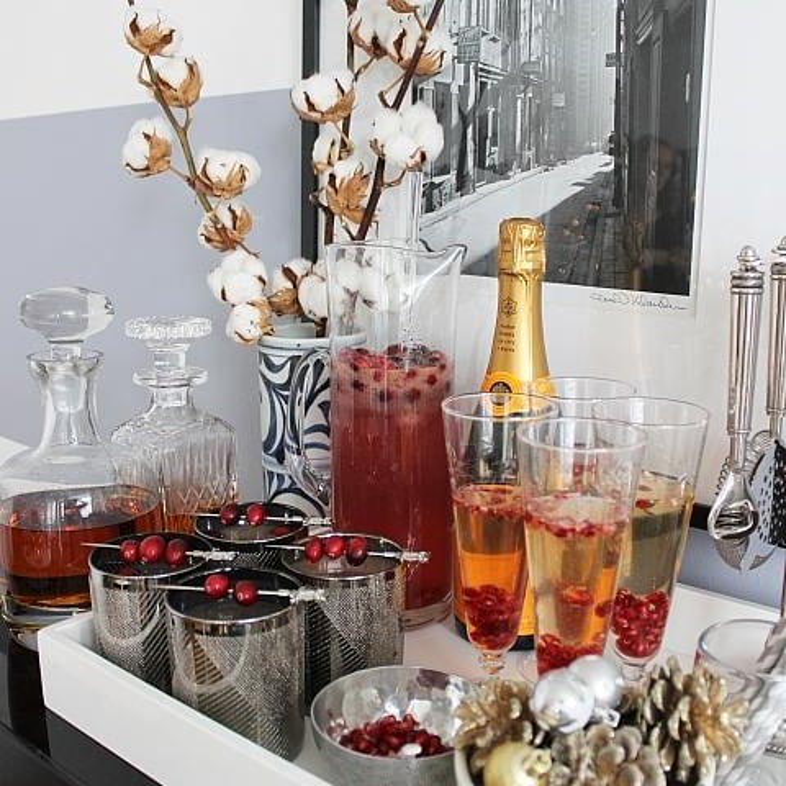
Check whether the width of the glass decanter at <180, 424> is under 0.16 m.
yes
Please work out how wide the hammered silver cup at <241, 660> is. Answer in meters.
0.09 m
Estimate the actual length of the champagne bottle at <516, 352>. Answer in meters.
0.29 m
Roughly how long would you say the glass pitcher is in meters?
0.26 m
